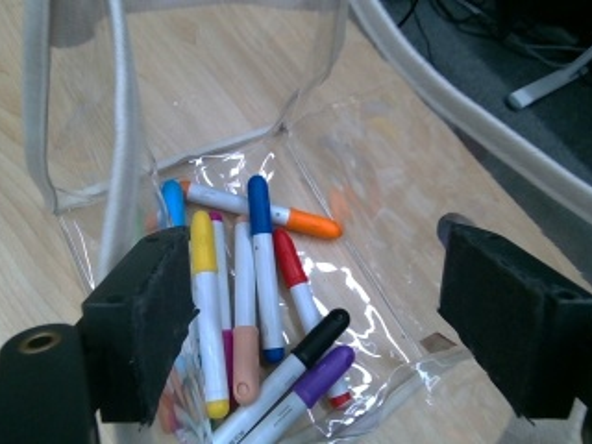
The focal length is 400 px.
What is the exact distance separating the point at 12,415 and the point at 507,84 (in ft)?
6.00

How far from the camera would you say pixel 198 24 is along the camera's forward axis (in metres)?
0.39

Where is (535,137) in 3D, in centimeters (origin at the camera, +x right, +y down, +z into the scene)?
(86.9, -30.6, 148.2)

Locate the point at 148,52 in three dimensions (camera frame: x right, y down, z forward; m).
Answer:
(-0.135, -0.155, 0.363)

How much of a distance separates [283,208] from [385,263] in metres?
0.10

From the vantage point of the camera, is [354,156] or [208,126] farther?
[354,156]

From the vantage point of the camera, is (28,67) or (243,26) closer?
(28,67)

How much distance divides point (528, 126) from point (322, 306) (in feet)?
4.94

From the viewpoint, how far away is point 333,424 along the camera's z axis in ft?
0.90

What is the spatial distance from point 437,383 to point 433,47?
1533 millimetres

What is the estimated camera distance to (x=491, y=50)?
1631mm

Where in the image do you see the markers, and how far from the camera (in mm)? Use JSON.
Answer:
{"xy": [261, 269], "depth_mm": 282}

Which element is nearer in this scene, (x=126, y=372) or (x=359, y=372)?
(x=126, y=372)

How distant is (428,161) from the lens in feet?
1.31

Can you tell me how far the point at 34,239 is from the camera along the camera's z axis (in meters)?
0.27

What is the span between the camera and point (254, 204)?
0.30 m

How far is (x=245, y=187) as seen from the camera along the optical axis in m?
0.33

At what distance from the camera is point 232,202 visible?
0.31 m
